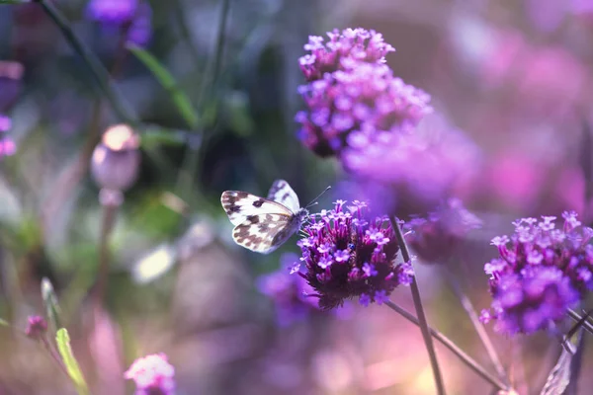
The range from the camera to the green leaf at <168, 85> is 47.3 centimetres.
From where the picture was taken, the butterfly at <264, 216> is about 35.7 centimetres away.
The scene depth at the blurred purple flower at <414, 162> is 30.2 centimetres.
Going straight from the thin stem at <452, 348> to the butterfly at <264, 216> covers 8.2 centimetres.
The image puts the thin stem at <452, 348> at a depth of 31.9 centimetres.
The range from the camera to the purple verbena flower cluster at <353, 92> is 32.1 centimetres.
